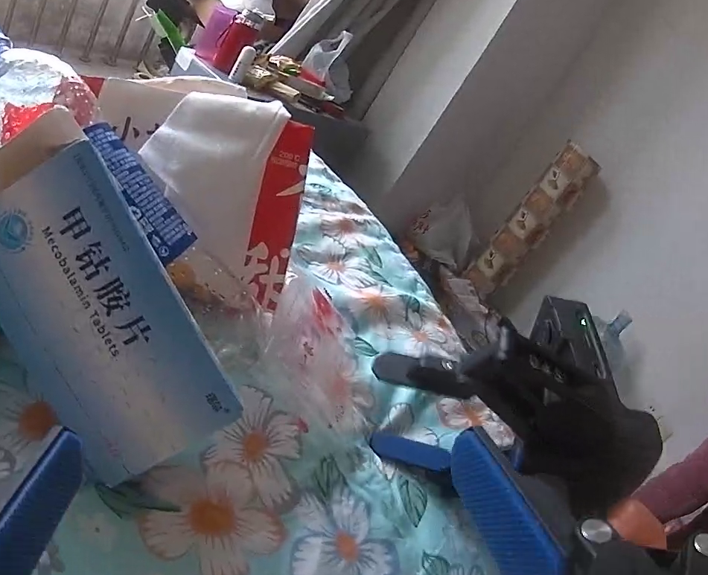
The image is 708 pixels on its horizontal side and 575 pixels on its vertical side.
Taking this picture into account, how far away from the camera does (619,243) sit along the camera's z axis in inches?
62.61

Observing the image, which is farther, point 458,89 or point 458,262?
point 458,262

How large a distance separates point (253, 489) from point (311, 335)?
0.138 metres

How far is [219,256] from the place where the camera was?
266 millimetres

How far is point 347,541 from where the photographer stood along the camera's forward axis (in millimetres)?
226

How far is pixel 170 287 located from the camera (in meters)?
0.165

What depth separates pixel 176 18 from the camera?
56.10 inches

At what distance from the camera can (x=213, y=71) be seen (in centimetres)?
108.9

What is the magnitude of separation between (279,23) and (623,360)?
1.840 m

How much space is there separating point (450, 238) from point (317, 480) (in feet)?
5.297

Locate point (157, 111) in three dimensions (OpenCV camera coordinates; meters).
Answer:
(-0.115, -0.109, 0.245)

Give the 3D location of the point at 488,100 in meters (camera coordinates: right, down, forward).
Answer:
(0.504, -0.661, 1.502)

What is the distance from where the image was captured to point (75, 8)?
1569 millimetres

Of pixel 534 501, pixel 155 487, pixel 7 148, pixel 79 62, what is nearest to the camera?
pixel 534 501

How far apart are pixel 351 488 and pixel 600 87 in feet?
6.335

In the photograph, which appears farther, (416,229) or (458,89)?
(416,229)

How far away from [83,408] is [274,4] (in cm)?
174.9

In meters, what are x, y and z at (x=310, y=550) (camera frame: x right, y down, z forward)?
(-0.017, 0.135, 0.207)

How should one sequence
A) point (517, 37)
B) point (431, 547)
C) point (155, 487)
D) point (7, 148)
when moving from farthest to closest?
point (517, 37)
point (431, 547)
point (155, 487)
point (7, 148)

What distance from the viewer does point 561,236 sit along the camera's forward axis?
173.9 cm

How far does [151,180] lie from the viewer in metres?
0.202

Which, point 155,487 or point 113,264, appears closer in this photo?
point 113,264

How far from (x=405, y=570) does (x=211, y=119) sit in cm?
28.8
